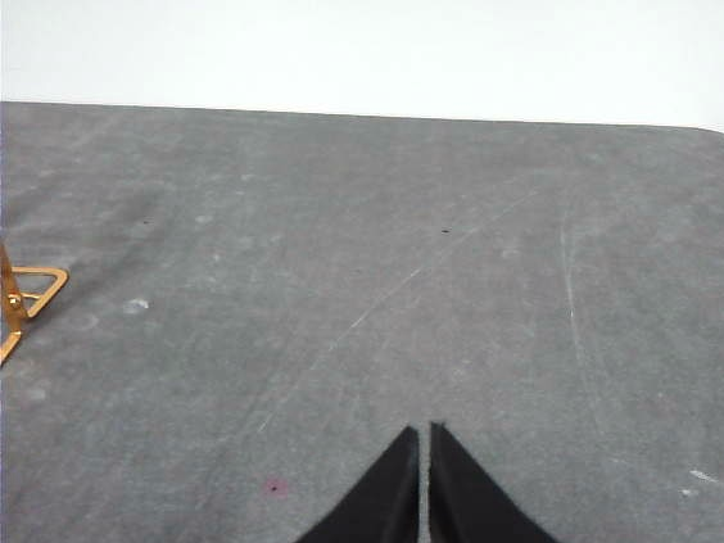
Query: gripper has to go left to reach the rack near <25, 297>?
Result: Yes.
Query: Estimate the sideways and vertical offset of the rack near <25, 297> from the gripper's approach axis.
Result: You'd move 244 millimetres to the left and 52 millimetres down.
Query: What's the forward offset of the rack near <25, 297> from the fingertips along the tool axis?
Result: 231 millimetres ahead.
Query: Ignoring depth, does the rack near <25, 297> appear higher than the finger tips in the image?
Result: Yes.
